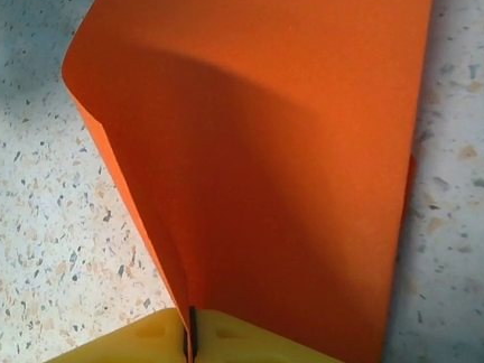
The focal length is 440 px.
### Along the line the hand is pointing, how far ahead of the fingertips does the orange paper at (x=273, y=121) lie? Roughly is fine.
Approx. 27 millimeters.

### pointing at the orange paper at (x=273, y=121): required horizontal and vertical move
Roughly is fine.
Move the gripper 19 millimeters to the right and 38 millimeters up.

